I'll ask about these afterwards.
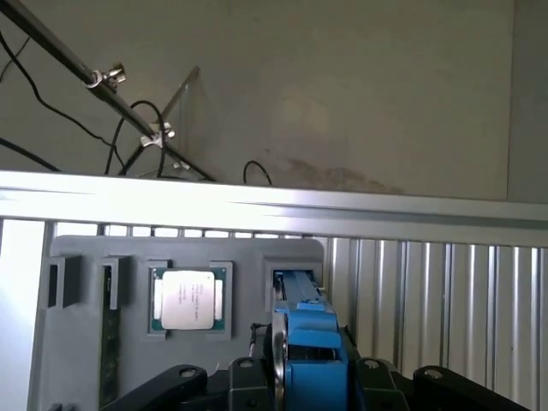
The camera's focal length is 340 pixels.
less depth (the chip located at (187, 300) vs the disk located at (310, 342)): the disk
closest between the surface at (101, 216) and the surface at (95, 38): the surface at (101, 216)
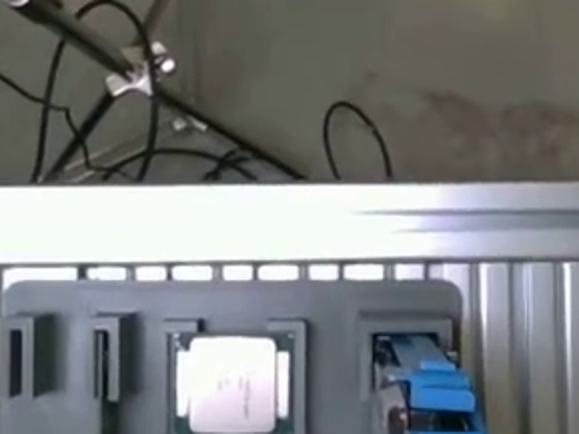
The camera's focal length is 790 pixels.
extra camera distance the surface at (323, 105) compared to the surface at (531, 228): 83.7 centimetres
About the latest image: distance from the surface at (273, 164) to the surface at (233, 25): 23.2 centimetres
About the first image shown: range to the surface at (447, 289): 28.2 centimetres
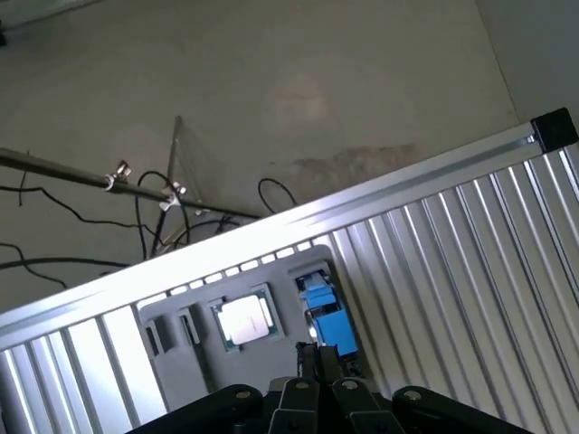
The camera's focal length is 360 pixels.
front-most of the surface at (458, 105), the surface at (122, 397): the surface at (122, 397)
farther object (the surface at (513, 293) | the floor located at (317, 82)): the floor located at (317, 82)
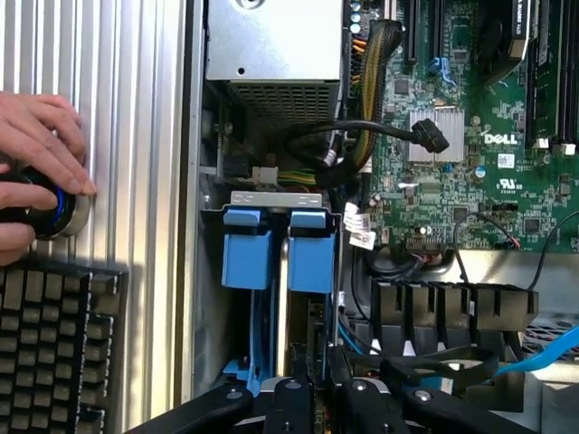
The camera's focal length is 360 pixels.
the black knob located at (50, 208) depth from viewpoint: 31.0 centimetres
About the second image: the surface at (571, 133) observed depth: 117.8 centimetres
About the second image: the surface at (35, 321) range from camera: 35.2 centimetres
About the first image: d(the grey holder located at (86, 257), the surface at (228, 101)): 94.8 centimetres
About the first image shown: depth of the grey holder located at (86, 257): 25.3 centimetres
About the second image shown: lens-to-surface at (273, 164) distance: 115.8 centimetres
